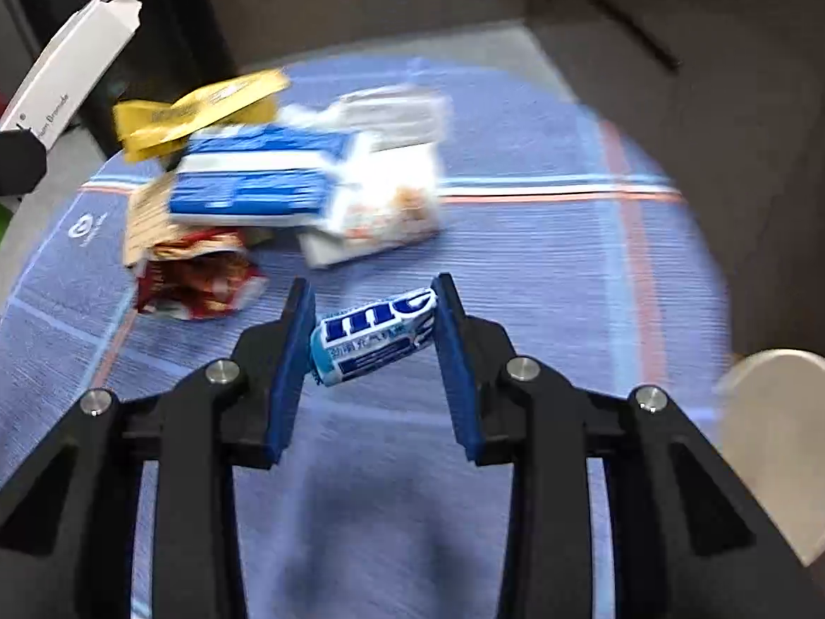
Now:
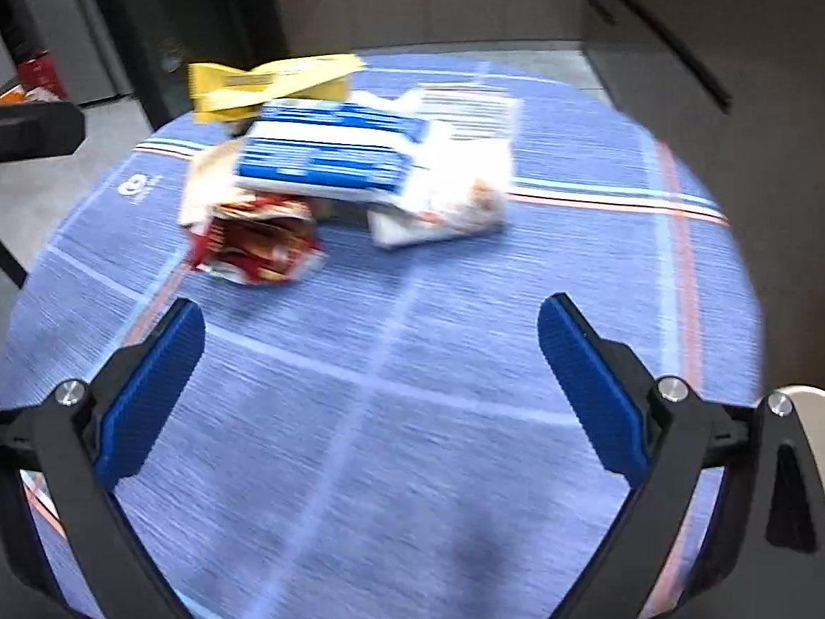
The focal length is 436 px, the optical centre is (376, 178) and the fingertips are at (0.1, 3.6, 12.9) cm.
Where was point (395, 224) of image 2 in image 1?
[326, 245]
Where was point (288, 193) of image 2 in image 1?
[218, 225]
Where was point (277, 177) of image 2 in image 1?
[206, 211]
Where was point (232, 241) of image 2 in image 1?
[173, 277]
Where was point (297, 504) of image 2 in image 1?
[267, 530]
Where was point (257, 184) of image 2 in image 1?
[189, 219]
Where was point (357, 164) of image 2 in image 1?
[280, 189]
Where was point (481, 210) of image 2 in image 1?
[411, 220]
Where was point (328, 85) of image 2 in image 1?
[253, 106]
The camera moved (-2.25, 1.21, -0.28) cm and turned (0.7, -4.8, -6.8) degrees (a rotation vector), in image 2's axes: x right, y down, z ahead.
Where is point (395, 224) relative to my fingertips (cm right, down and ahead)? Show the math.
Same point in image 1: (326, 245)
Lens distortion: small
With the camera's turn undone = (326, 245) rotated by (-0.7, 4.8, 6.8) degrees = (355, 246)
Shift in x = 355 − 395 = -40 px
Pixels from centre = 355 − 376 = -21 px
Depth = (focal length × move right − pixels from centre × move ahead) / shift = (436 × (-2.25) − (-21) × (-0.28)) / (-40) = (-981 − 5.88) / (-40) = -986.88 / (-40) = 24.7 cm
Right of the camera = (x − centre x) × depth / focal length = (395 − 376) × 24.7 / 436 = 1.1 cm
Down from the camera = (y − centre y) × depth / focal length = (224 − 178) × 24.7 / 436 = 2.6 cm
Offset = (right, down, depth) − fingertips = (1.1, 2.6, 24.7) − (0.1, 3.6, 12.9) = (1.0, -1.0, 11.8) cm
If I closed now, would that point be between the fingertips? no
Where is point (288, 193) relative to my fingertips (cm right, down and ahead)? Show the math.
Same point in image 1: (218, 225)
Lens distortion: too large to triangulate
Depth by eye ≈ 25.2 cm
Right of the camera = (x − centre x) × depth / focal length = (288 − 376) × 25.2 / 436 = -5.1 cm
Down from the camera = (y − centre y) × depth / focal length = (193 − 178) × 25.2 / 436 = 0.9 cm
Offset = (right, down, depth) − fingertips = (-5.1, 0.9, 25.2) − (0.1, 3.6, 12.9) = (-5.2, -2.7, 12.3) cm
If I closed now, would that point be between the fingertips? no
